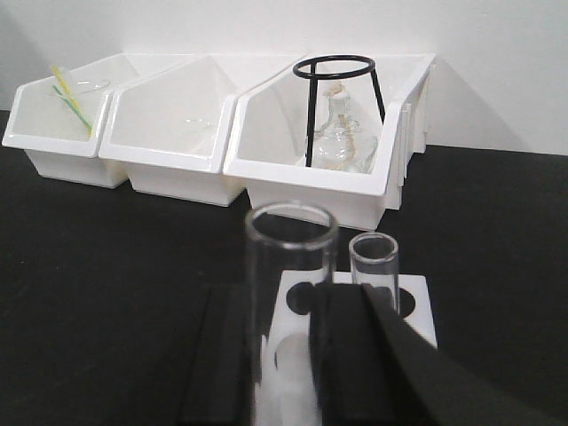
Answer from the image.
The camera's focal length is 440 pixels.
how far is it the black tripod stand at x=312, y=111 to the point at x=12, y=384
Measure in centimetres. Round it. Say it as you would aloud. thirty-two centimetres
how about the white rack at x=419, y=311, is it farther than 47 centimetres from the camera nope
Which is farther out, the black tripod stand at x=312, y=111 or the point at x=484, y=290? the black tripod stand at x=312, y=111
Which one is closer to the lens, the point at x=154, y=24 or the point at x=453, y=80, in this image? the point at x=453, y=80
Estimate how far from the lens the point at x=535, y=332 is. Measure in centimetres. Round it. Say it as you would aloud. twenty-nine centimetres
